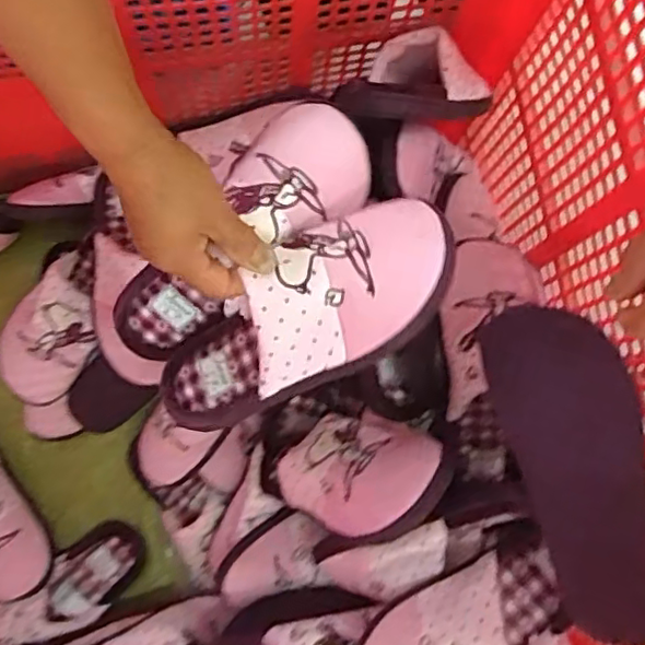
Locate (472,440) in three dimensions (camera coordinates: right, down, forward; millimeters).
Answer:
(137, 107, 631)

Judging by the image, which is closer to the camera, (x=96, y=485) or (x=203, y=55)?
(x=203, y=55)

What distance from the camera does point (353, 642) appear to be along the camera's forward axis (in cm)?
60.0

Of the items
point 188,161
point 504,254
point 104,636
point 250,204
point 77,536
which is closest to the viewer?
point 188,161

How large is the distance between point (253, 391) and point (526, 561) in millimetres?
279

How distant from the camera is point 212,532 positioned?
29.76 inches

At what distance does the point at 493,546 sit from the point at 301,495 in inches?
6.82

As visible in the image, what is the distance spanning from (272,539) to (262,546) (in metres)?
0.012

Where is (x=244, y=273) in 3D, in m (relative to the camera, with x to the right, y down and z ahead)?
(-0.053, -0.033, 0.446)

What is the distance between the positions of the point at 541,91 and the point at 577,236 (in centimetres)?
13.5

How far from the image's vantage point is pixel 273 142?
0.474 metres

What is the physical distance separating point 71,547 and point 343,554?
363mm

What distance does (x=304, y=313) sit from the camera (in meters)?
0.446

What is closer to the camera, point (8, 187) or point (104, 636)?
point (104, 636)

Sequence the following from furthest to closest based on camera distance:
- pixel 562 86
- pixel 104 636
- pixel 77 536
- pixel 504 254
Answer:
pixel 77 536, pixel 104 636, pixel 504 254, pixel 562 86

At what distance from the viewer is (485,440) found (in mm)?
634

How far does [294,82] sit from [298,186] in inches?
10.33

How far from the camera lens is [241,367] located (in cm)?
50.1

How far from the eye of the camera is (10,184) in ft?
2.590

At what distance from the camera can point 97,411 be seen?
77.0 cm

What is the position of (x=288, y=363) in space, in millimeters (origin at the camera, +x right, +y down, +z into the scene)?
(-24, 28, 462)

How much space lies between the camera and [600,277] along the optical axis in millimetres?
534

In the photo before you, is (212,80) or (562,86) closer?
(562,86)
